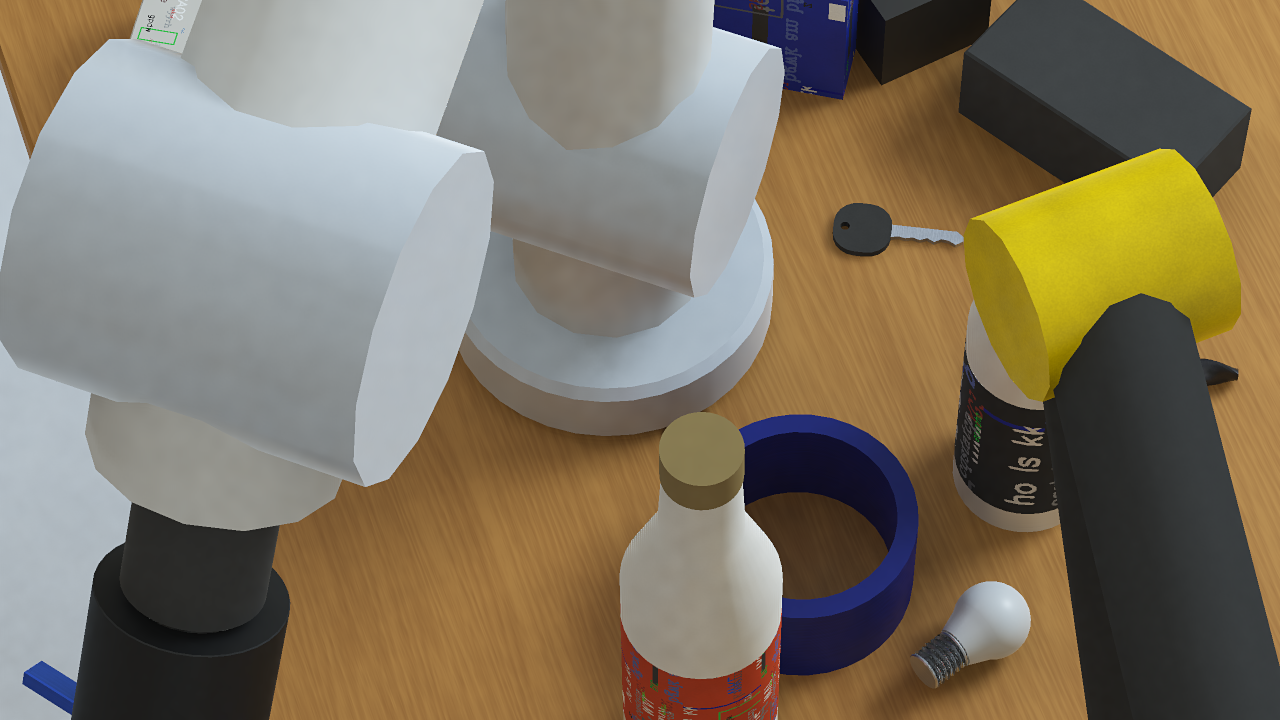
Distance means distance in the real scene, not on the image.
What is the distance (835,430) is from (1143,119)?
0.20 m

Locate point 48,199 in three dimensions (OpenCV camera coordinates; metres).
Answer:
(-0.169, -0.046, 1.230)

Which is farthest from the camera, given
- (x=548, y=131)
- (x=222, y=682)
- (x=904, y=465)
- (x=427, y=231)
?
(x=904, y=465)

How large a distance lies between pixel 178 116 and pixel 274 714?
51.7 cm

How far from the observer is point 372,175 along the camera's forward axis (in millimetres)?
1225

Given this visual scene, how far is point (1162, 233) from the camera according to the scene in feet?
4.32

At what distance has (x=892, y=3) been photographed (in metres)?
1.83

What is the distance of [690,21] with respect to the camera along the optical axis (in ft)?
5.29

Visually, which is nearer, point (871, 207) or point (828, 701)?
point (828, 701)

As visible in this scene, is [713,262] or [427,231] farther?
[713,262]

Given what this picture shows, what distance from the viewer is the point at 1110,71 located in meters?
1.81

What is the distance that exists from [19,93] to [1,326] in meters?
0.63

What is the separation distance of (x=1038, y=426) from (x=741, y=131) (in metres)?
0.16

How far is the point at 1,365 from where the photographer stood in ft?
8.69

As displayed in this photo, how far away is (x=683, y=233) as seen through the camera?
1.65 metres

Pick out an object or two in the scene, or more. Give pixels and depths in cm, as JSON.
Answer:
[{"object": "key", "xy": [879, 231], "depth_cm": 182.2}, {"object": "bulb", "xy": [975, 632], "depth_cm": 169.5}]

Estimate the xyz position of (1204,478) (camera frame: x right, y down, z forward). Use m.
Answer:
(0.169, 0.036, 1.293)

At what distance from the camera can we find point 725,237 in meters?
1.71
